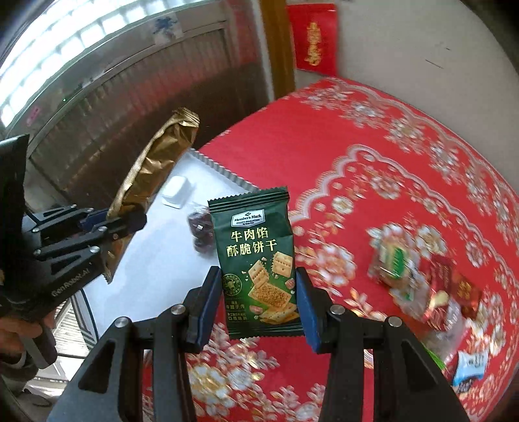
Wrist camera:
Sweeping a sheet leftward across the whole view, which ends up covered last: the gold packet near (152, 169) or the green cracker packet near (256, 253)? the gold packet
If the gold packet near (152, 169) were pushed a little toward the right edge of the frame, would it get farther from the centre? no
